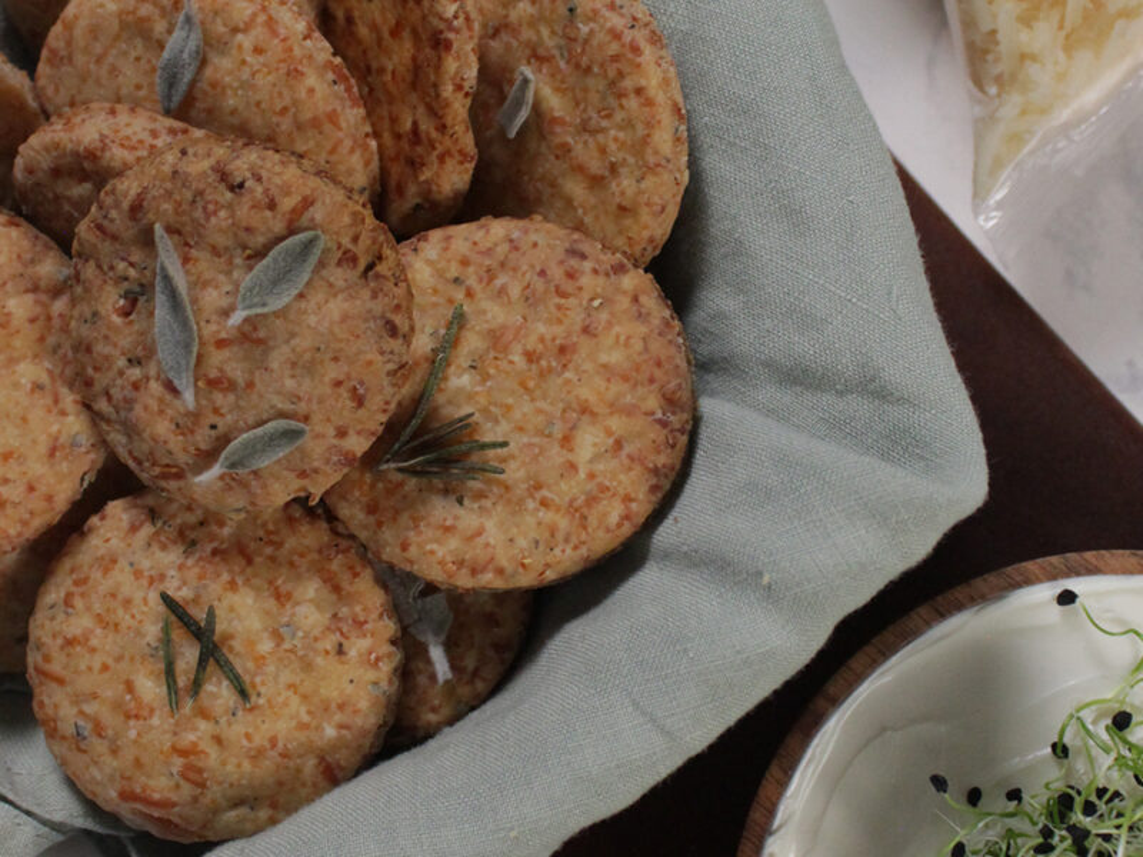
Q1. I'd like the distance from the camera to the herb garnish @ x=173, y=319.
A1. It's roughly 27.2 cm from the lens.

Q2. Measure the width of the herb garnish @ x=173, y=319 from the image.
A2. The herb garnish @ x=173, y=319: about 0.6 cm.

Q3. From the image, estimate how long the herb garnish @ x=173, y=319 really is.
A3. I make the herb garnish @ x=173, y=319 about 2.8 cm.

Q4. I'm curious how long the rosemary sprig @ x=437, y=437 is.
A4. Estimated 2.8 cm.

